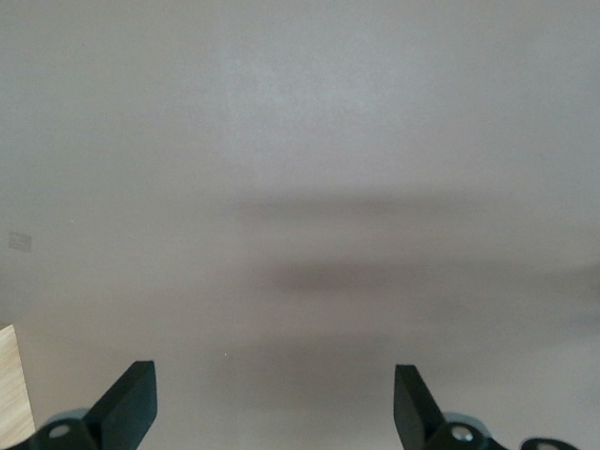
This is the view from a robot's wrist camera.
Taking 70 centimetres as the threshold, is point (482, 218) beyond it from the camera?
No.
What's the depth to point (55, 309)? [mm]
537 millimetres.
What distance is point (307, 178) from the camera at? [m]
0.479 metres.
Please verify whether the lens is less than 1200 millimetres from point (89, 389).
Yes.
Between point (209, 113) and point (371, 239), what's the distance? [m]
0.241 metres.
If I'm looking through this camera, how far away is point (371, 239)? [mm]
490 millimetres.
